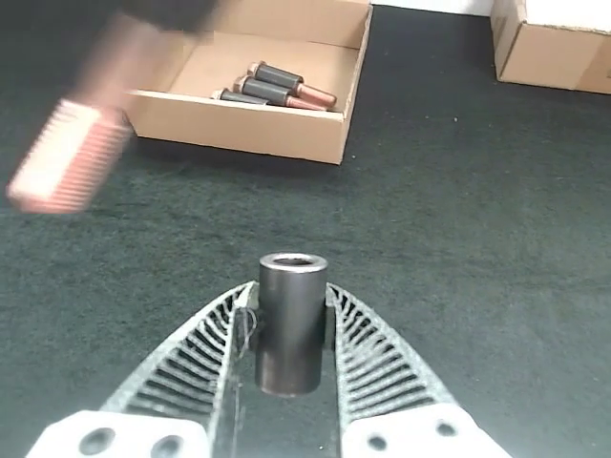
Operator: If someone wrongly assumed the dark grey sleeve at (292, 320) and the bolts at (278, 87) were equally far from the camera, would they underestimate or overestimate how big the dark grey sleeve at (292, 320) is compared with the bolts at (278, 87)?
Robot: Overestimate
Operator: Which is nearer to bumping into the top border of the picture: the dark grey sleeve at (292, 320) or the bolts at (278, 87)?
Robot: The bolts
